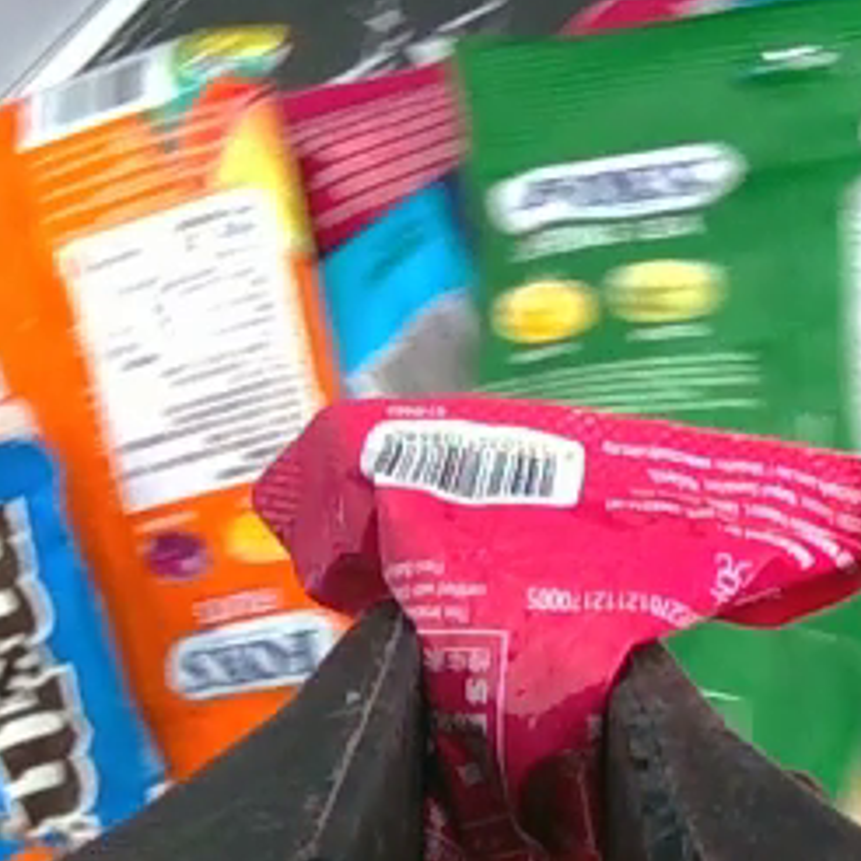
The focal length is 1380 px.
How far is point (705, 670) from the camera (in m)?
0.218
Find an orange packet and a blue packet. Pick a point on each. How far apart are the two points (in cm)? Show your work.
Orange packet: at (78, 271), depth ≈ 29.4 cm
Blue packet: at (33, 743), depth ≈ 29.3 cm
Offset in the image plane ≈ 10.2 cm
Depth offset = 29.4 - 29.3 = 0.1 cm
Straight-line distance = √(offset in the image plane² + depth offset²) = √(10.2² + 0.1²) = 10.2 cm
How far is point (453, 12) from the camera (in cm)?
35.2
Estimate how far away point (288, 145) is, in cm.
29.2
